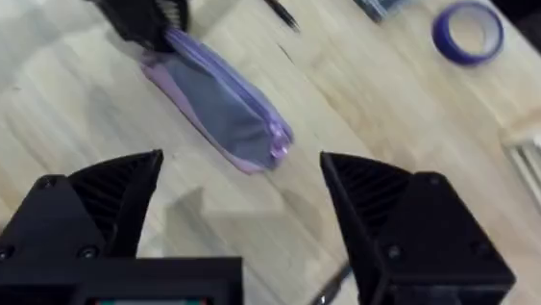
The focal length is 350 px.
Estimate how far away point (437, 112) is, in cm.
50.5
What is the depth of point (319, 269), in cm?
44.9
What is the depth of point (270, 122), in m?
0.383
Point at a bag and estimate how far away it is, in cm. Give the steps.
Location: (213, 103)
Edges: (170, 54), (280, 160)
Span in the image = √((280 - 170)² + (160 - 54)²) = 153 px
Real span ≈ 17.9 cm
Distance = focal length × real span / span in the image = 350 × 17.9 / 153 = 40.9 cm
